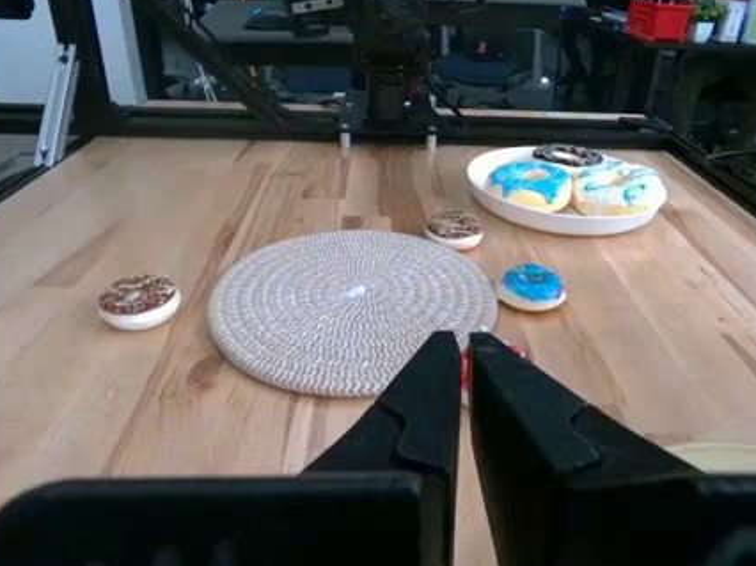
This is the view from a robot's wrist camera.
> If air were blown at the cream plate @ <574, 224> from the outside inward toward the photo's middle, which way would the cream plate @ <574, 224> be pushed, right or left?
left
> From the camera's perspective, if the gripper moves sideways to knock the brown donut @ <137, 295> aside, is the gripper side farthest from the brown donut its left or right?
right
